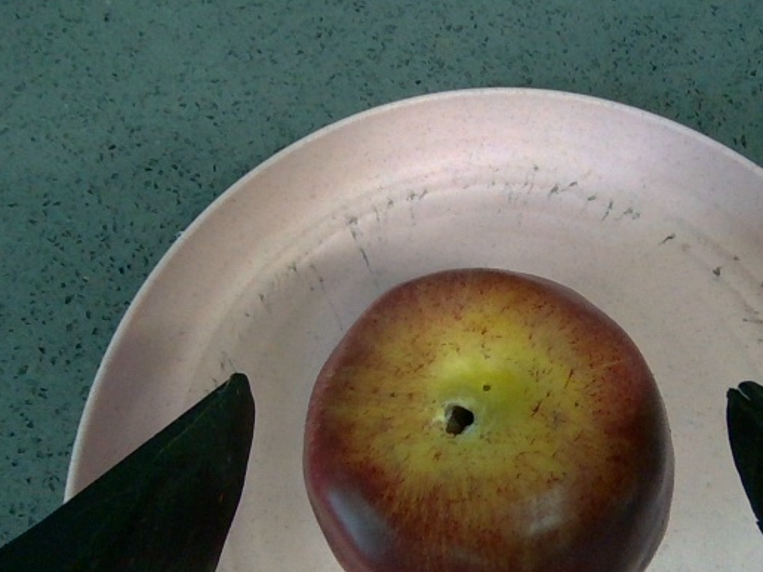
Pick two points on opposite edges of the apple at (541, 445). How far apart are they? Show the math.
Real size ~ 6.7 cm
Endpoints: (304, 445), (670, 445)
Size in pixels = 670 - 304 = 366 px
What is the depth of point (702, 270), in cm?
18.7
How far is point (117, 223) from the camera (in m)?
0.201
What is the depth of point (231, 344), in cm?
17.6
